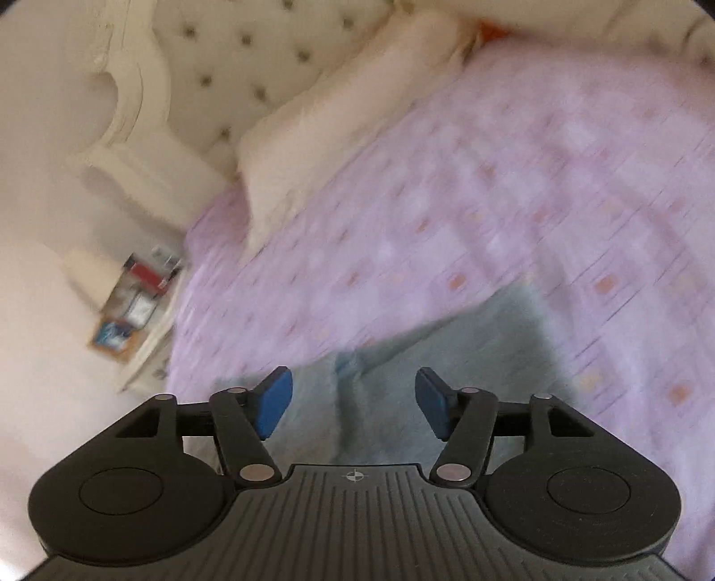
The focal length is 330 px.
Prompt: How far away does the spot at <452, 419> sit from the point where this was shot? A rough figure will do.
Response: Approximately 3 in.

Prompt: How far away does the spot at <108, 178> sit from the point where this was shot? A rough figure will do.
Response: Approximately 35 in.

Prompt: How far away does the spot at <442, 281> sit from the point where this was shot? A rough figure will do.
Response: Approximately 10 in.

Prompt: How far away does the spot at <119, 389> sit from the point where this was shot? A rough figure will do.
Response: Approximately 40 in.

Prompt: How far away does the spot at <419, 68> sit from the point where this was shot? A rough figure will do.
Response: Approximately 18 in.

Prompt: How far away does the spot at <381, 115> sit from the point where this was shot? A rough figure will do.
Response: Approximately 20 in.

